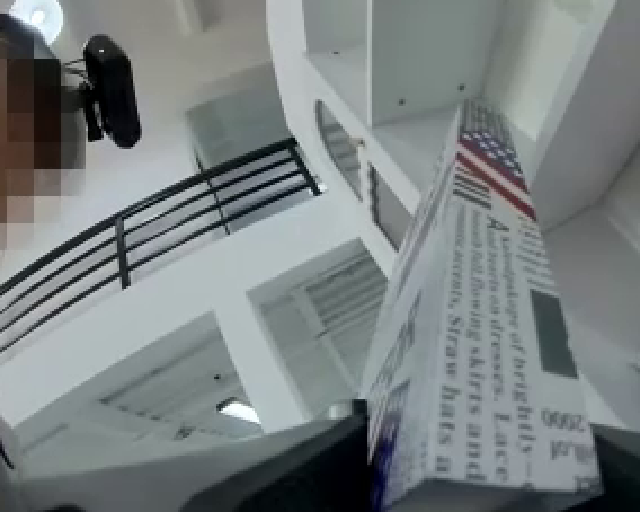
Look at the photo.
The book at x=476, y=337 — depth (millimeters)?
67 millimeters
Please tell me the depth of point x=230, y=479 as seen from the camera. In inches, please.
2.4 inches
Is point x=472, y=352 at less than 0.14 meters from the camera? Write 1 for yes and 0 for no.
1
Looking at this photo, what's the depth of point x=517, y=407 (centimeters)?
5.5 centimeters
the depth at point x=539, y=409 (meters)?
0.054 meters
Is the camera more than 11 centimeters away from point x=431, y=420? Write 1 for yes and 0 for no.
0
